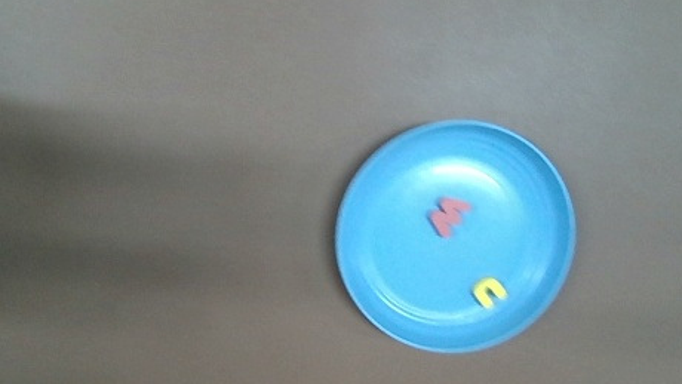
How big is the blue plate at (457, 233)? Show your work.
True size ≈ 19.9 cm
Opposite edges: (335, 236), (574, 236)
Size in the image = 574 - 335 = 239 px
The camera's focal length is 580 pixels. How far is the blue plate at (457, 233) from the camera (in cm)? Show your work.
Depth = focal length × true size / size in the image = 580 × 19.9 / 239 = 48.3 cm
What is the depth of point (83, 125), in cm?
48.3
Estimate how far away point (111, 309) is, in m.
0.516
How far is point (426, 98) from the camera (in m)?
0.477
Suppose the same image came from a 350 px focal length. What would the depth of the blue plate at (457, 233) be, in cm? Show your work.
Depth = focal length × true size / size in the image = 350 × 19.9 / 239 = 29.1 cm
